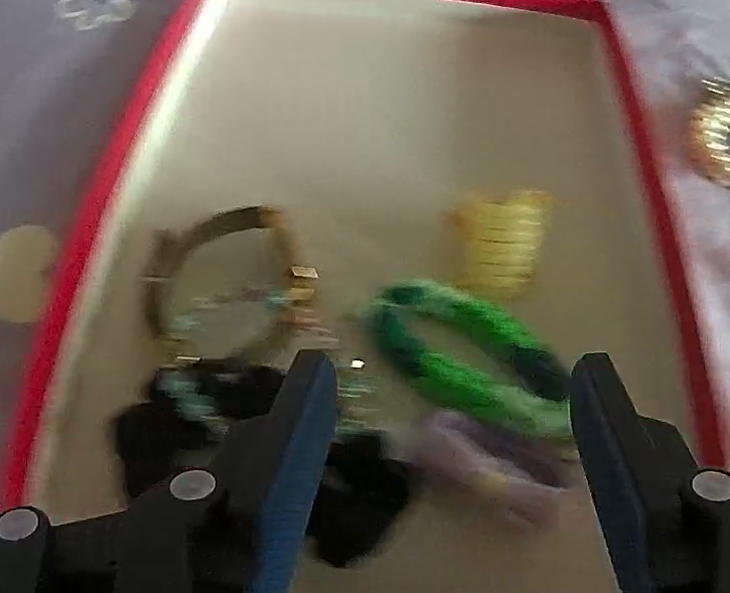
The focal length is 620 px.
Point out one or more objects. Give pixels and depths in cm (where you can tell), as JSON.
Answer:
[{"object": "red-rimmed box", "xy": [658, 192], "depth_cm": 21.8}, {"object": "black scrunchie", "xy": [158, 438], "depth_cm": 17.0}, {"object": "gold watch", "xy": [225, 277], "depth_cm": 22.0}, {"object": "green braided bracelet", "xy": [470, 353]}]

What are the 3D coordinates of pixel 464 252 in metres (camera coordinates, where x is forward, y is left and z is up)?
(0.211, -0.034, 0.015)

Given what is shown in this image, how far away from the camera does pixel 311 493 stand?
0.310 feet

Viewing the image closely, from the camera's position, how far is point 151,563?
6.8 centimetres

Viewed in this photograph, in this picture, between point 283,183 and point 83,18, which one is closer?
point 283,183

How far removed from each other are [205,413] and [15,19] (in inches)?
9.30

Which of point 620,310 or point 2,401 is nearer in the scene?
point 2,401

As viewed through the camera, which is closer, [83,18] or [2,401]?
[2,401]

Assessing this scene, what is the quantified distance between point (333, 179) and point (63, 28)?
16.4cm

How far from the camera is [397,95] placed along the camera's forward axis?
0.269 m

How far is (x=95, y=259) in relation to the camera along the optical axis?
0.207 metres

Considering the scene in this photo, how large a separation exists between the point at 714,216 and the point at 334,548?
8.31 inches

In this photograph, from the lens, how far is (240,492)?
0.268 ft

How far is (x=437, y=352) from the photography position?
199 mm

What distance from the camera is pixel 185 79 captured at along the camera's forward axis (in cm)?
26.6

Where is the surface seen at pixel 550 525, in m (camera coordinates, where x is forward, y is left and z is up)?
(0.163, -0.050, -0.066)

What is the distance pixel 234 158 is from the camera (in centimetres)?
24.7

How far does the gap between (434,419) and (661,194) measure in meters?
0.123
